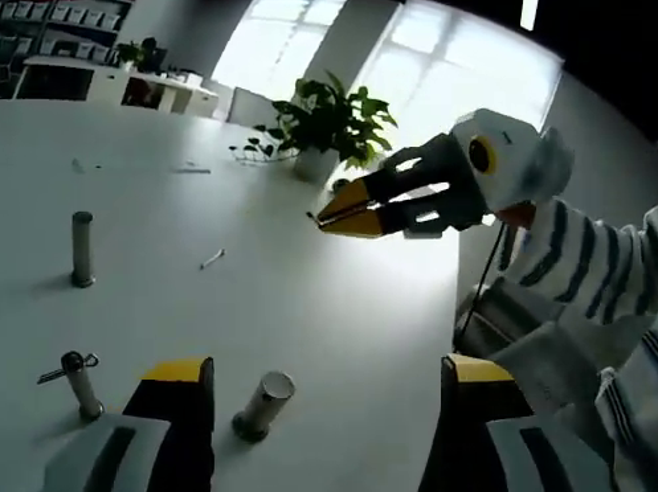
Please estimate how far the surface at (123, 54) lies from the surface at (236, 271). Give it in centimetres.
322.5cm
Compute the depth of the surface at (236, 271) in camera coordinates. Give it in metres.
0.317m
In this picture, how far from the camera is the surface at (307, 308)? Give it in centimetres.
32.3cm
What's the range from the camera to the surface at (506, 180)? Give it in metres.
0.152m
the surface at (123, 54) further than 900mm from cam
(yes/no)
yes
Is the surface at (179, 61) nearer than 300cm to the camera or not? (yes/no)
no
